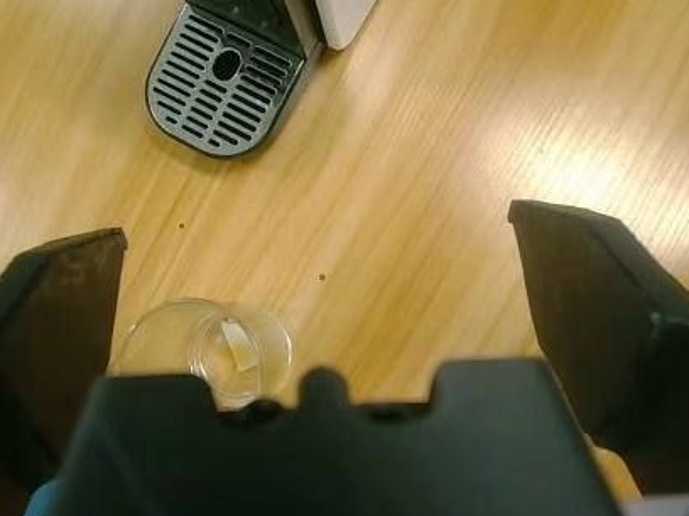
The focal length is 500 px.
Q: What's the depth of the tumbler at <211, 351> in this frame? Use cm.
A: Maybe 30.9 cm.
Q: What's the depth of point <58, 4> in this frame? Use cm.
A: Maybe 33.2 cm.
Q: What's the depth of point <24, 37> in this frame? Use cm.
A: Maybe 33.3 cm.
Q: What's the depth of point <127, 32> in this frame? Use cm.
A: Maybe 32.6 cm.
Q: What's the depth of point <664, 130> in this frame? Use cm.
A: Maybe 28.9 cm.
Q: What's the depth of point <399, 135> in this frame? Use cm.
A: Maybe 30.5 cm.
